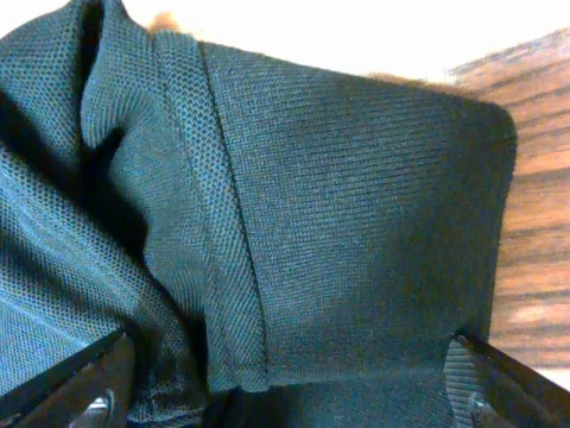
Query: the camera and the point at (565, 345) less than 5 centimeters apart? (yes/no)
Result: No
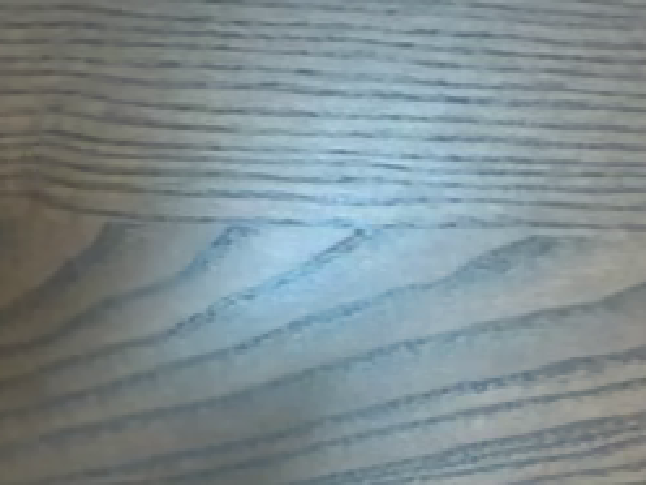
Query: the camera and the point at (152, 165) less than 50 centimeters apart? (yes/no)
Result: Yes
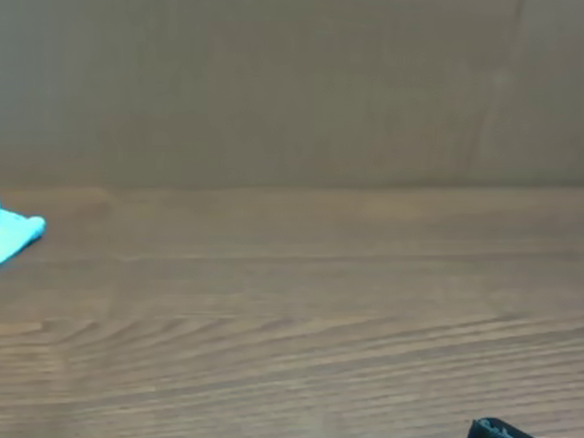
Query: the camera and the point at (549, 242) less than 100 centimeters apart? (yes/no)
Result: Yes
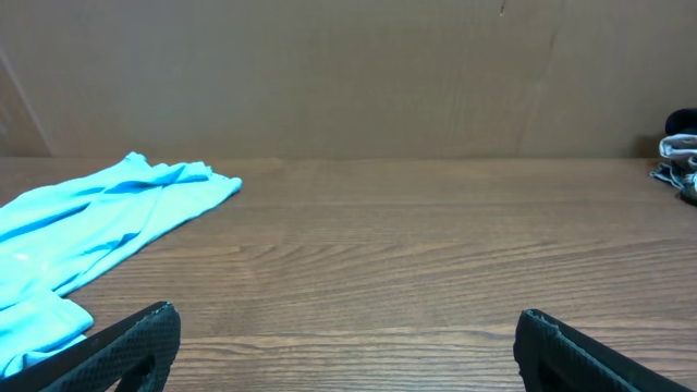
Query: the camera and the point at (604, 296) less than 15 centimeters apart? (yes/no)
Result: No
